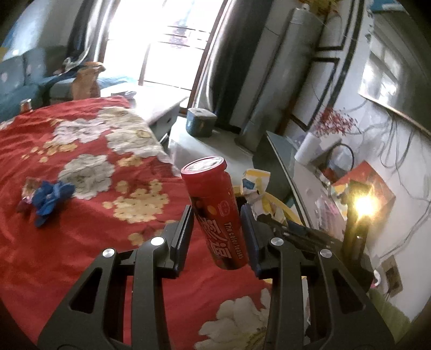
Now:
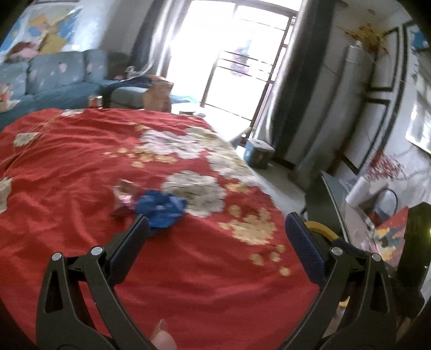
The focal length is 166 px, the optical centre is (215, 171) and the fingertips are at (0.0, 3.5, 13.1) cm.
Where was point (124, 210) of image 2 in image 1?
[25, 205]
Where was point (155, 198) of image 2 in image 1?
[44, 188]
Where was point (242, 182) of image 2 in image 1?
[135, 154]
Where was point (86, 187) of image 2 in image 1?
[6, 192]
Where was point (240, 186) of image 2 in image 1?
[132, 159]
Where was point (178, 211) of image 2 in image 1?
[54, 197]
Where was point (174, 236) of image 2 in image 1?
[62, 222]
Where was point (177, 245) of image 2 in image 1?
[63, 231]
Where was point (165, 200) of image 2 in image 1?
[51, 188]
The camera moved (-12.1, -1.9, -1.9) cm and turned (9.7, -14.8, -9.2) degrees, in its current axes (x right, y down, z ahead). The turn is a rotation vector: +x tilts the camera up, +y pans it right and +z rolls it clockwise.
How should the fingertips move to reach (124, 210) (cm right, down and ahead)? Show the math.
Same point in image 1: (25, 205)
Lens distortion: too large to triangulate
Estimated depth ~ 18.4 cm
Right of the camera ~ -11.5 cm
Down from the camera ~ 5.0 cm
Offset = (right, down, depth) - fingertips = (-11.5, 5.0, 18.4) - (0.0, 3.5, 13.1) = (-11.5, 1.5, 5.3) cm
Would closing now pinch that exact spot? no
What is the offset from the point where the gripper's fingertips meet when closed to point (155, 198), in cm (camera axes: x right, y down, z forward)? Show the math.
Same point in image 1: (44, 188)
Lens distortion: too large to triangulate
Estimated depth ~ 21.2 cm
Right of the camera ~ -8.0 cm
Down from the camera ~ 3.6 cm
Offset = (right, down, depth) - fingertips = (-8.0, 3.6, 21.2) - (0.0, 3.5, 13.1) = (-8.0, 0.1, 8.1) cm
Would closing now pinch that exact spot? no
